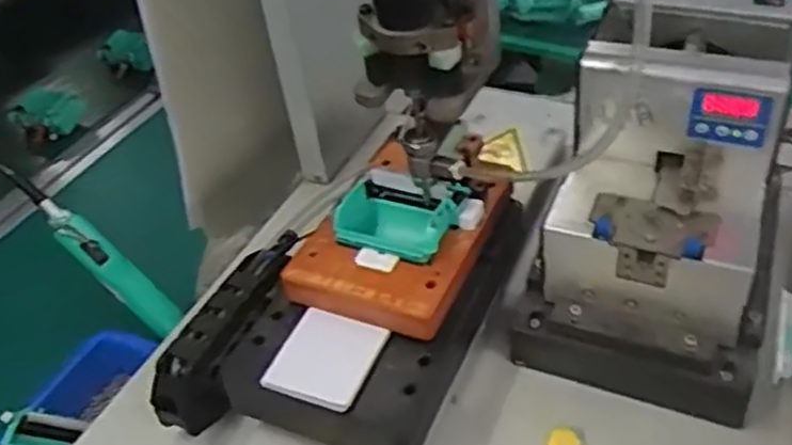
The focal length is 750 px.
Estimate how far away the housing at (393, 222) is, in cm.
48.2
